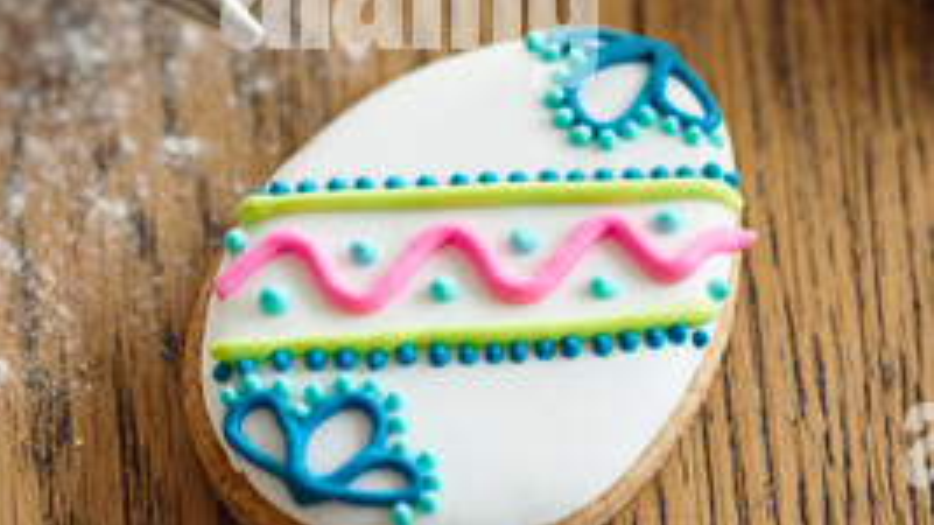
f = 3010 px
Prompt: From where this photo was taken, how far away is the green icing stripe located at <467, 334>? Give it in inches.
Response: 12.2

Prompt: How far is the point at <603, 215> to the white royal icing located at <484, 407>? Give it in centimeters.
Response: 2.5

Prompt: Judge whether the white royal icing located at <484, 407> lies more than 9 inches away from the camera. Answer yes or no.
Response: Yes

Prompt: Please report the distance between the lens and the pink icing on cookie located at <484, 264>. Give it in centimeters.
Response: 31.6

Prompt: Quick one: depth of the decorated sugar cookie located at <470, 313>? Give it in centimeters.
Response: 31.3

